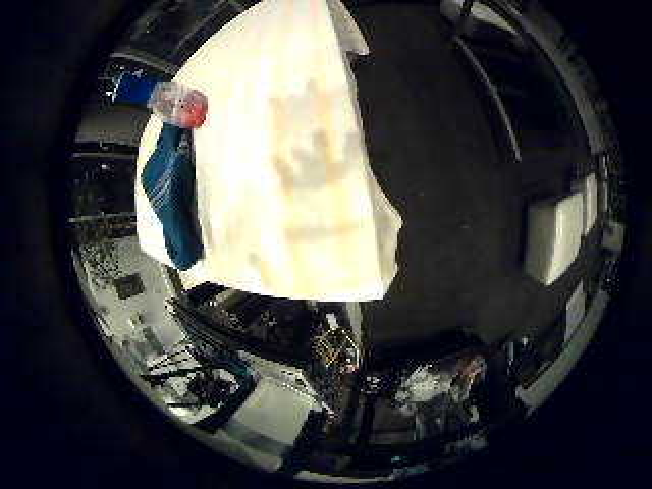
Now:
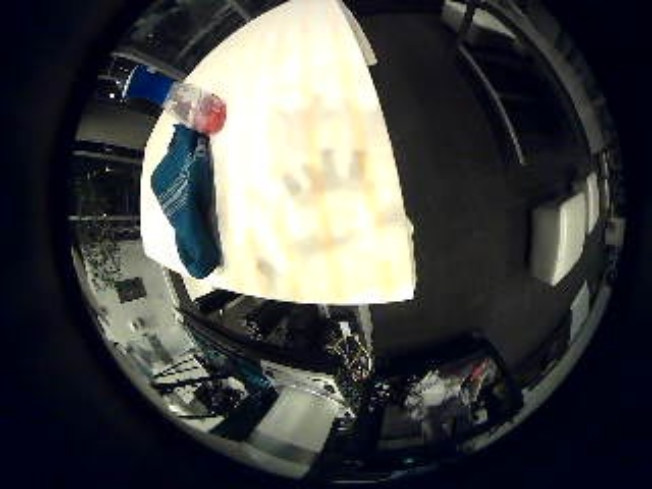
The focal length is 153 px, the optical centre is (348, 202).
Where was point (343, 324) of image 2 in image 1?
[330, 318]
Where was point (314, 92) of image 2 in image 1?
[292, 84]
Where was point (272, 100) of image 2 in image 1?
[252, 94]
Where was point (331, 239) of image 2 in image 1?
[302, 234]
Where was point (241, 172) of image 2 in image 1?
[222, 166]
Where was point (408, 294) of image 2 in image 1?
[377, 293]
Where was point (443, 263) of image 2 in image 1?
[433, 259]
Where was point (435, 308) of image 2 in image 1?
[425, 304]
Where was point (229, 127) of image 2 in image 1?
[211, 122]
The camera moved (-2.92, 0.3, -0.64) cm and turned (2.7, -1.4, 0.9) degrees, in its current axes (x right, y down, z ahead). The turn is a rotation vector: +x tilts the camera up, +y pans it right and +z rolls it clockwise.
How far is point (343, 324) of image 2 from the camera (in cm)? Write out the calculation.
In image 1: (330, 318)
Lens distortion: too large to triangulate
Estimated depth ≈ 44.9 cm
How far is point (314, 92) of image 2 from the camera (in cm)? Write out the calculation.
In image 1: (292, 84)
Lens distortion: too large to triangulate
Estimated depth ≈ 20.0 cm
